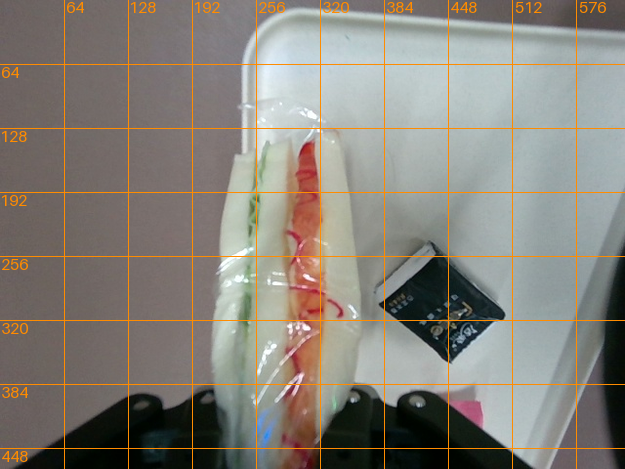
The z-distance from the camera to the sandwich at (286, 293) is 120 millimetres.
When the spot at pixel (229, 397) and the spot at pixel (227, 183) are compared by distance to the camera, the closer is the spot at pixel (229, 397).
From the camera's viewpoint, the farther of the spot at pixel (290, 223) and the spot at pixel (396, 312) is the spot at pixel (396, 312).
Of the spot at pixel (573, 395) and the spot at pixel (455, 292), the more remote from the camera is the spot at pixel (573, 395).
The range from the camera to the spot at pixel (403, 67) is 221 millimetres.
